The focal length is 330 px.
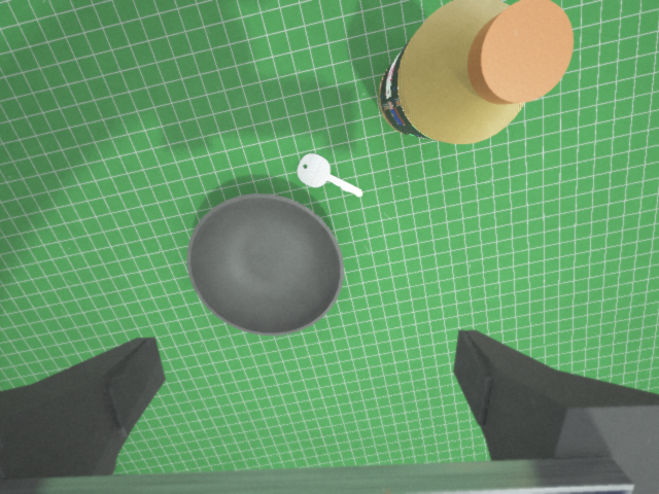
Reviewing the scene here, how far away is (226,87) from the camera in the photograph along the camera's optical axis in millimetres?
276

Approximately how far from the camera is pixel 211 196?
30.8 cm

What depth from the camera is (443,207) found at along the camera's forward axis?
301 millimetres

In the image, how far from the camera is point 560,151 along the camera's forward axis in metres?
0.278

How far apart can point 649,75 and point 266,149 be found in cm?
32.5

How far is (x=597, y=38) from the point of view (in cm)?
24.7

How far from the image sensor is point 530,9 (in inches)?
3.91

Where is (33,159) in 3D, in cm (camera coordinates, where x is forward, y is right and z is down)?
(30.5, -25.3, -7.6)

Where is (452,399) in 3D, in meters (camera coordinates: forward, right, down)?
(0.381, 0.147, 0.181)

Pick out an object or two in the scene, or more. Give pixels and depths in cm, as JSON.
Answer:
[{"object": "key", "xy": [320, 173], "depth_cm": 29.2}, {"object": "bottle", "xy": [495, 68], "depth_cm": 10.6}, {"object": "bowl", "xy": [265, 265], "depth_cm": 32.6}]

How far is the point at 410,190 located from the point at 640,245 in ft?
0.782

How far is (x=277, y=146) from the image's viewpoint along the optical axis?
290mm

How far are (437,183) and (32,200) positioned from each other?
366mm

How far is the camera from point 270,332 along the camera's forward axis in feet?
1.029

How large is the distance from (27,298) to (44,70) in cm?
22.1
